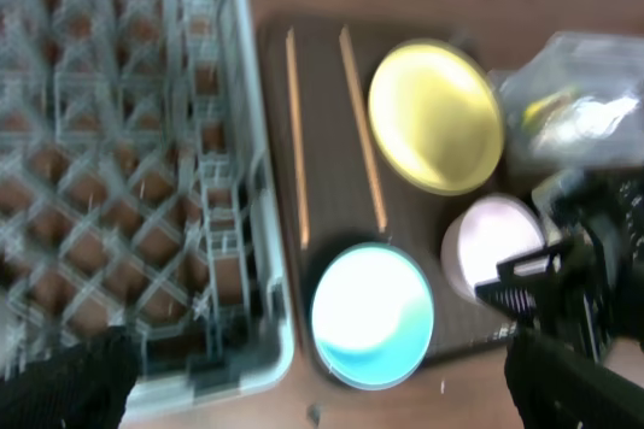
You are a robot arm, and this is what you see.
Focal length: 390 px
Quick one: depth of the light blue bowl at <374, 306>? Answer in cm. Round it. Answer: 39 cm
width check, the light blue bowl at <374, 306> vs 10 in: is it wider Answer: nope
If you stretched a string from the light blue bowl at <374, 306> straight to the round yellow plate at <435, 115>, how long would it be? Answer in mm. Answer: 249 mm
